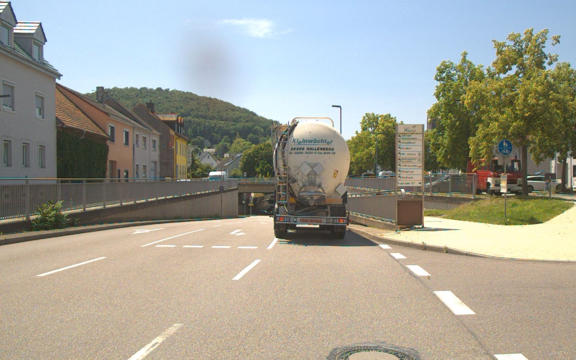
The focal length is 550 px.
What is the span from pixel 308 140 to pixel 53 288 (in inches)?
397

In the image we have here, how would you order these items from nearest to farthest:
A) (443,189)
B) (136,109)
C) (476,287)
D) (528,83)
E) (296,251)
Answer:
(476,287) → (296,251) → (528,83) → (443,189) → (136,109)

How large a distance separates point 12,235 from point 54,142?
19986 mm

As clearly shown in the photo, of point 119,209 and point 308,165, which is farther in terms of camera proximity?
point 119,209

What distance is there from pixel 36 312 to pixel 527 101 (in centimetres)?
2659

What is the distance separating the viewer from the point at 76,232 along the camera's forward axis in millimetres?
19408

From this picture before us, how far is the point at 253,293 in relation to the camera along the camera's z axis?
7.78 metres

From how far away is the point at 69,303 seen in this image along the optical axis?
23.4 ft

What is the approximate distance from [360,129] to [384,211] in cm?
4572

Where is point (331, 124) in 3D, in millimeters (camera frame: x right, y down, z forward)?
(1384, -1693, 17422)

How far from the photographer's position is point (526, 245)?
13496 millimetres

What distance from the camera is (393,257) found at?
41.4ft

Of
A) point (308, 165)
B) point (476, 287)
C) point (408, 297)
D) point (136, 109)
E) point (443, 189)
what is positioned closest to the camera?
point (408, 297)

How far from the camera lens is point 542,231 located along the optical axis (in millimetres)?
16656

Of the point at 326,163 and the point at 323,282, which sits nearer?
the point at 323,282

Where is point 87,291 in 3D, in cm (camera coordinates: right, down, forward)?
(-289, 154, 804)

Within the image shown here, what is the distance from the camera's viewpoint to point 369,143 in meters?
67.1

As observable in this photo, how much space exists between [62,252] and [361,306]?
9201 millimetres

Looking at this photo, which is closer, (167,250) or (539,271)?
(539,271)

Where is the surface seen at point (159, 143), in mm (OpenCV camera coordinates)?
(-15817, -4264, 68265)

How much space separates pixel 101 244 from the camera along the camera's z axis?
624 inches

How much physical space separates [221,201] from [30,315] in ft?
194

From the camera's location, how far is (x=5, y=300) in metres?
7.42
